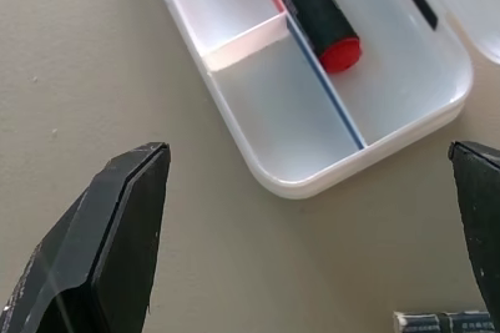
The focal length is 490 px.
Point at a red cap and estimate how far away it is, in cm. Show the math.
Location: (342, 56)
Edges: (321, 65), (359, 47)
Size in pixels = sqrt((359 - 321)^2 + (65 - 47)^2) = 42 px
Actual size ≈ 1.5 cm
Depth = focal length * actual size / size in pixels = 490 * 1.5 / 42 = 17.5 cm
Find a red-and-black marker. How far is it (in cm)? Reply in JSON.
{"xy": [308, 0], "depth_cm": 18.1}
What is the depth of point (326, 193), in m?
0.179
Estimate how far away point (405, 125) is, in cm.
17.2
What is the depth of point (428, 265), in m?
0.166
